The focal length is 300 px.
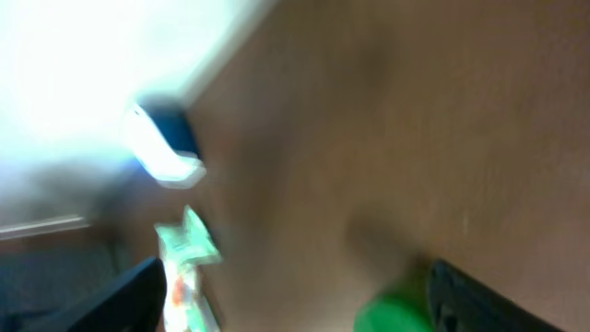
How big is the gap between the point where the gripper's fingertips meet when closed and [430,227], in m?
0.219

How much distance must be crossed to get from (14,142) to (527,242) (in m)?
0.735

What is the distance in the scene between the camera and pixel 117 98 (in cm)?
49.6

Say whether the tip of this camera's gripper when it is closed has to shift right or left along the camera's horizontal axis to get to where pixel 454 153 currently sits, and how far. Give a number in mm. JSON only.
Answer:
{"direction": "right", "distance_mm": 139}

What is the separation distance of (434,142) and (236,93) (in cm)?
30.0

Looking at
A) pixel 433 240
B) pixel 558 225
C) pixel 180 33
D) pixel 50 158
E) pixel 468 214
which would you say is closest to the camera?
pixel 558 225

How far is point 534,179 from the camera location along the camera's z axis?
0.722ft

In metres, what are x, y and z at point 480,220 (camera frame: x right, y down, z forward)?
(0.155, 0.046, 0.245)

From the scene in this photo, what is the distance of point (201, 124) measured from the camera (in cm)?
52.9

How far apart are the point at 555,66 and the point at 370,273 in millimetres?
237

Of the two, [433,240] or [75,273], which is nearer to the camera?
[433,240]

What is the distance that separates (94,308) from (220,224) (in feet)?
1.476

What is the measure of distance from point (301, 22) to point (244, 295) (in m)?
0.402

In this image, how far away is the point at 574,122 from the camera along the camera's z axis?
204 mm

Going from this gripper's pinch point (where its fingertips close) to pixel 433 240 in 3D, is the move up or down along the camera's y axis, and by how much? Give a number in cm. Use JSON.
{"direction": "down", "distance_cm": 3.4}

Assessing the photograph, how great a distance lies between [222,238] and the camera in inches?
19.77

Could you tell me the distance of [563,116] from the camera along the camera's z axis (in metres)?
0.207

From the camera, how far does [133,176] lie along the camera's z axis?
2.513 ft

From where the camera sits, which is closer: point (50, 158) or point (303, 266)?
point (303, 266)

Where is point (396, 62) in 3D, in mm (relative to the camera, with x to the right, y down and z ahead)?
(100, -99, 286)

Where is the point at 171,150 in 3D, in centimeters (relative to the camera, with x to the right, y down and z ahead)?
(-19.4, -2.3, 48.1)

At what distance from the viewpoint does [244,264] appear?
46.4cm

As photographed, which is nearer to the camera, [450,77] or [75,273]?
[450,77]

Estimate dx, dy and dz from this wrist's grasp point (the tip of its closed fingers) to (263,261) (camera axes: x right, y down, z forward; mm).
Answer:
(-42, 105, 339)

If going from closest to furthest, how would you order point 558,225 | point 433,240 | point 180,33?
point 558,225
point 433,240
point 180,33

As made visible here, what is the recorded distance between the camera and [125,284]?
0.075 metres

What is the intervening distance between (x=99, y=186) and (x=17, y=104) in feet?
1.339
